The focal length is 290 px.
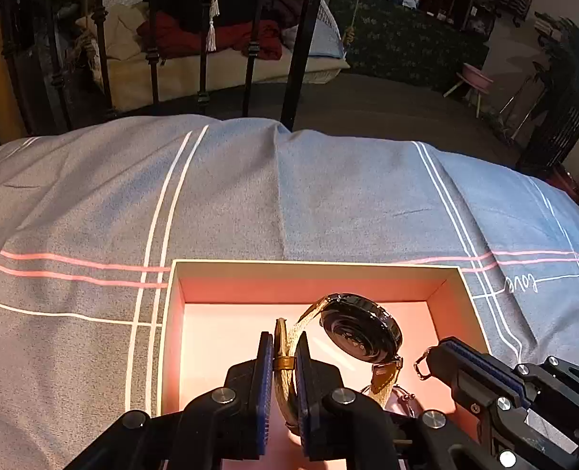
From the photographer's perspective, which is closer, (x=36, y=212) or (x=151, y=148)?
(x=36, y=212)

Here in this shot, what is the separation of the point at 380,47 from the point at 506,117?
137.9 cm

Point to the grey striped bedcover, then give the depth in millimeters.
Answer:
(96, 210), 204 millimeters

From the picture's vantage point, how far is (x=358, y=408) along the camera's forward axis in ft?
0.22

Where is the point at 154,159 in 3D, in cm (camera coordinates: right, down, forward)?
(-12.7, -7.4, 25.2)

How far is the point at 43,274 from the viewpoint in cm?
16.4

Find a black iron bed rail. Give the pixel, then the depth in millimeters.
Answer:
[300, 34], 582 millimeters

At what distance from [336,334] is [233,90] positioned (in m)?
1.32

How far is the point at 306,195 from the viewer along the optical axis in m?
0.27

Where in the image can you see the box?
(172, 325)

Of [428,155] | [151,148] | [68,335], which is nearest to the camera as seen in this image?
[68,335]

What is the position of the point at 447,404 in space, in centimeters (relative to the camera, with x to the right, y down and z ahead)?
(11.9, 12.1, 16.7)

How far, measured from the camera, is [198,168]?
26.9 cm

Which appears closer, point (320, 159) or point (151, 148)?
point (151, 148)

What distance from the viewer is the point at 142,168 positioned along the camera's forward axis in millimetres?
241

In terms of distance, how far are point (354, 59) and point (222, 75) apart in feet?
4.70

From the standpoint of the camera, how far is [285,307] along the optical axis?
20.0cm

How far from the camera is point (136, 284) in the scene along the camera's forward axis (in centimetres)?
18.9

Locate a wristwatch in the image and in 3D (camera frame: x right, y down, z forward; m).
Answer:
(360, 328), at (0.030, 0.039, 0.118)

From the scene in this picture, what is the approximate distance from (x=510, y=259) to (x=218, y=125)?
370 millimetres

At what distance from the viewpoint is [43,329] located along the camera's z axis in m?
0.14
